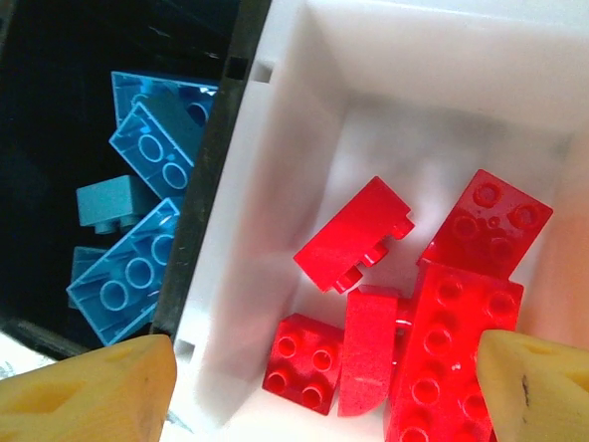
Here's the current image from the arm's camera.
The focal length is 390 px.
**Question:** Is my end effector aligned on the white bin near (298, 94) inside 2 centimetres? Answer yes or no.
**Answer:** No

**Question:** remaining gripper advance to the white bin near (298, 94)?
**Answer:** 6.5 centimetres

